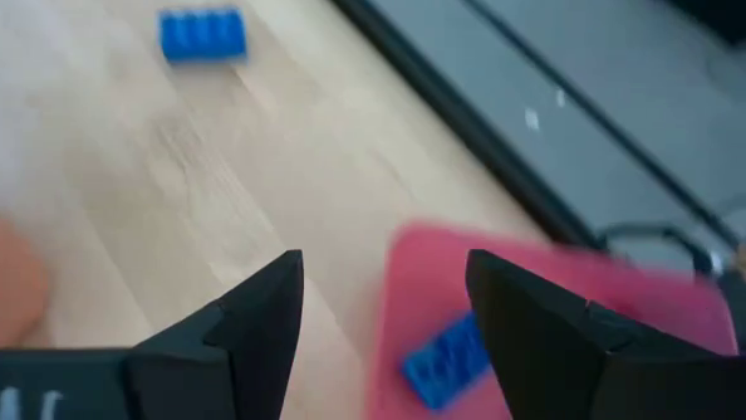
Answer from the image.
### In the direction the gripper is pointing, how far off is the blue block at 442,369, in centimetres? Number only.
8.2

### Calculate the gripper-frame translation, excluding approach, that aligns the gripper with the pink tray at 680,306. In centimetres, please. Number only. Positive means right and down.
+17.6, +8.1

### Do I correct left or right to get aligned with the blue block at 442,369?
right

### Would a 17 centimeters advance of the TCP along its approach vector fall short of the pink tray? True or false?
False.

